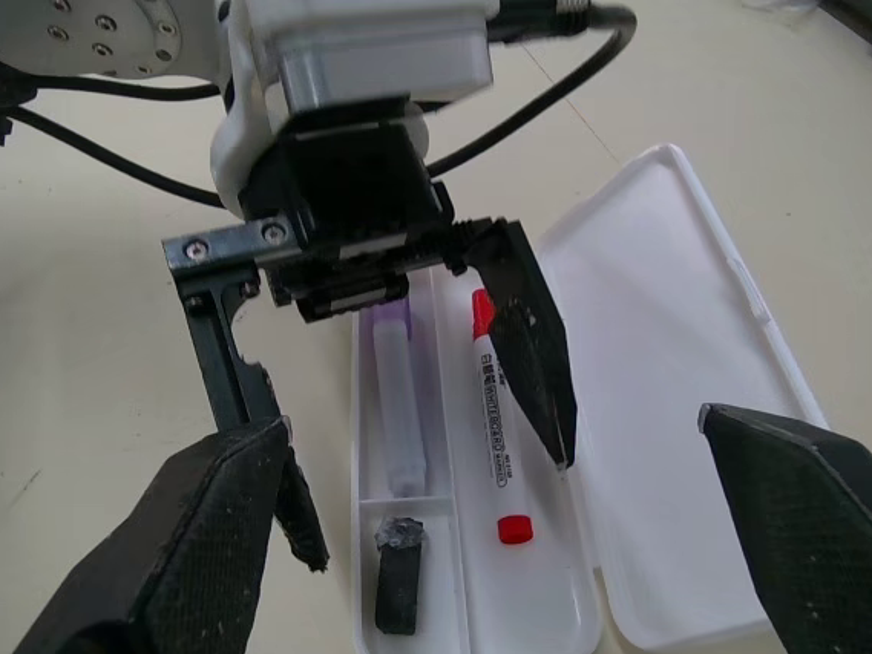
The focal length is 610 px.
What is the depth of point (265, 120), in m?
0.142
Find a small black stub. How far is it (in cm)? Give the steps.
Location: (397, 584)
Edge pixels: (399, 518), (399, 634)
Apparent span = 634 - 518 = 116 px
Physical span ≈ 4.1 cm
Distance from the camera = focal length × physical span / apparent span = 610 × 4.1 / 116 = 21.6 cm
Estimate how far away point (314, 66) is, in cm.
10.6
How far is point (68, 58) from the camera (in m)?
0.197
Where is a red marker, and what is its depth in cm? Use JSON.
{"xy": [491, 415], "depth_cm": 26.7}
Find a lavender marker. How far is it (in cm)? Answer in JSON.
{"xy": [397, 402], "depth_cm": 25.5}
